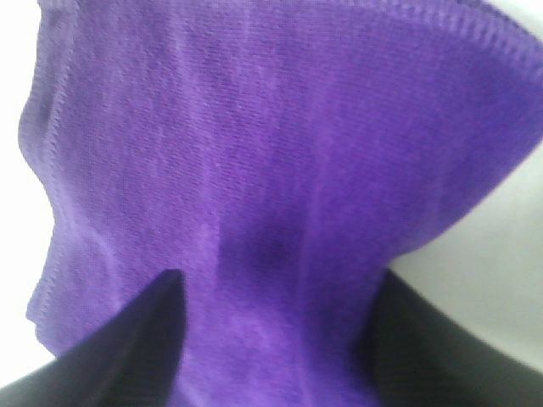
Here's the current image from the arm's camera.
Q: How far does the camera sit from the purple towel @ (268, 148) in m? Roughly is fine. Digits only.
A: 0.11
Q: Estimate the sideways and vertical offset of the purple towel @ (268, 148) from the gripper's line of sight. Measure in m. Roughly is fine.
A: left by 0.00, up by 0.04
